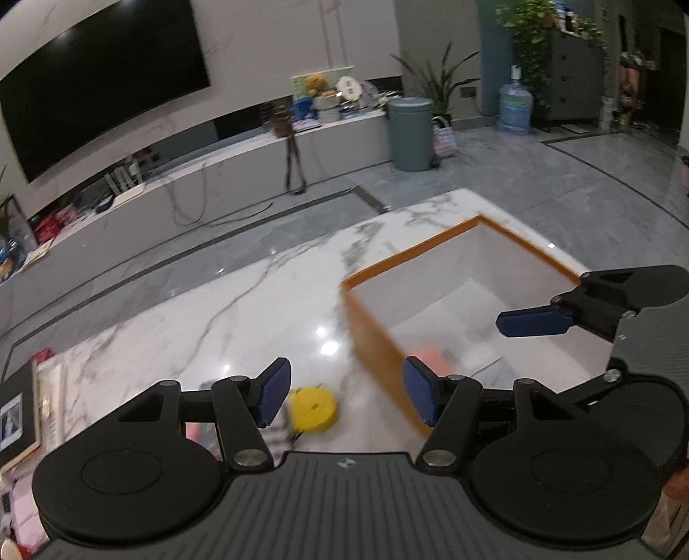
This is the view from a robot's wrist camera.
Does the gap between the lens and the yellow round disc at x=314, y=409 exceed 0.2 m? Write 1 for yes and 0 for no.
1
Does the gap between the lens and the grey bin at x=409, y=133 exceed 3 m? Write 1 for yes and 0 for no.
0
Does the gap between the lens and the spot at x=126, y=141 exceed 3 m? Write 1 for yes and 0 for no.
0
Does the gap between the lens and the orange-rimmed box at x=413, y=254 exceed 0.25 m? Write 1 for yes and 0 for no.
1
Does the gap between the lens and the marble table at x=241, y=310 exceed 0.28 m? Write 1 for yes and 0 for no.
1
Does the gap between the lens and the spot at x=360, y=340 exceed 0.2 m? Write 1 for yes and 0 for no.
1
